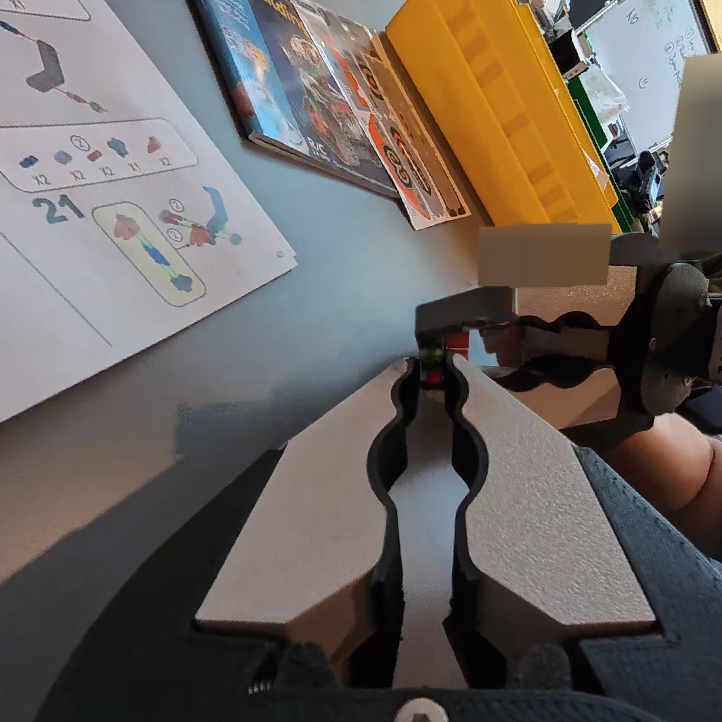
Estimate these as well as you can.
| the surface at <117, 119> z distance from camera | 7.1 inches |
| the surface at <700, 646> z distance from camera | 2.0 inches |
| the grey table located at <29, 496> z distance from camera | 4.6 inches |
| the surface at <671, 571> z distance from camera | 2.4 inches |
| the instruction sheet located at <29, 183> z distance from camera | 5.8 inches |
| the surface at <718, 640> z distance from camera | 2.0 inches |
